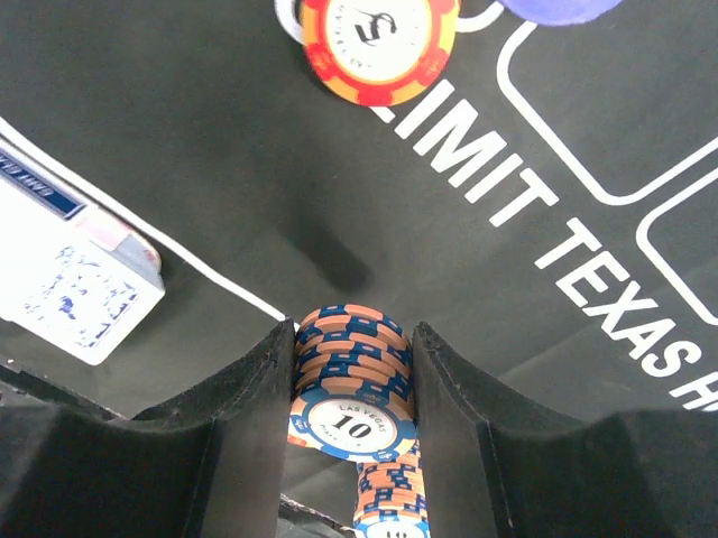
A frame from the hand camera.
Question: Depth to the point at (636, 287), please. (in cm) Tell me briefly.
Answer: I'd estimate 17.0 cm.

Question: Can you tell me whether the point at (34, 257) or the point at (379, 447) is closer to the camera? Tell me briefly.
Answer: The point at (379, 447) is in front.

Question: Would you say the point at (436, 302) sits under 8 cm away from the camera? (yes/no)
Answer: no

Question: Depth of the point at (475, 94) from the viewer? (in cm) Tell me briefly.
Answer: 13.3 cm or so.

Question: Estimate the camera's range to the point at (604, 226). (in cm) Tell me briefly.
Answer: The depth is 15.6 cm.

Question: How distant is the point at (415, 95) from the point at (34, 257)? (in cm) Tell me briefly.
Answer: Best guess: 14.9 cm.

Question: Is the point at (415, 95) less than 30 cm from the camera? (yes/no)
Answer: yes

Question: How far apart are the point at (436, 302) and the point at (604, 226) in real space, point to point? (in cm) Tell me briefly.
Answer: roughly 6.8 cm

